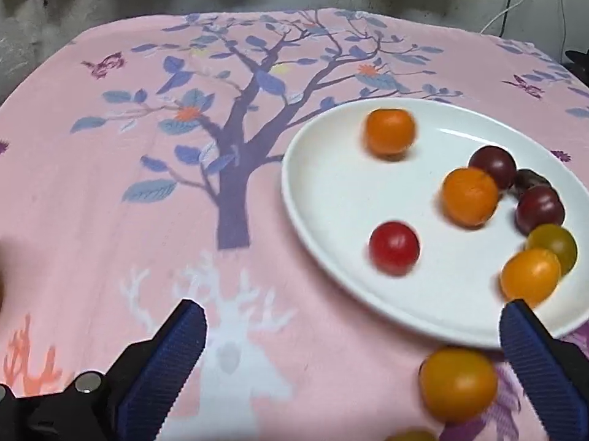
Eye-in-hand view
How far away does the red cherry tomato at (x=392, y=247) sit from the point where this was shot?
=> 21.7 cm
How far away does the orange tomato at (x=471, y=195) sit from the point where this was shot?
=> 25.4 cm
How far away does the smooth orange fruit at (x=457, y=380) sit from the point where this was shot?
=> 15.9 cm
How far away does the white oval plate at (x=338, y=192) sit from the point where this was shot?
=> 27.7 cm
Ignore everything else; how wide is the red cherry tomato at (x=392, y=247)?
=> 3.1 cm
